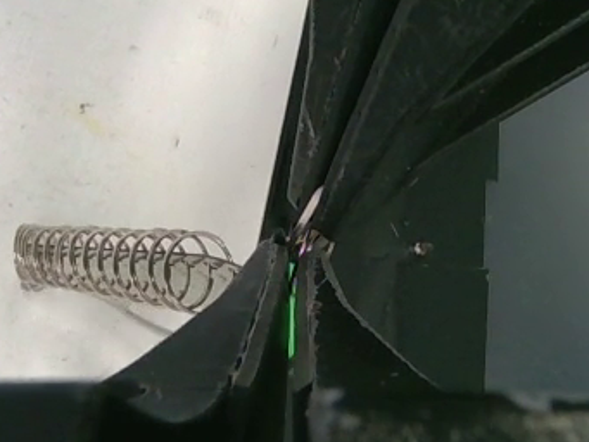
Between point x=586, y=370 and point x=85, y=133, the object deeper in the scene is point x=586, y=370.
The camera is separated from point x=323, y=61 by 4.6 inches.
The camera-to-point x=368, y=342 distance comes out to 3.7 inches.
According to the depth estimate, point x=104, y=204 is 13.2 inches from the camera.
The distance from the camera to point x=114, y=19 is 14.4 inches.
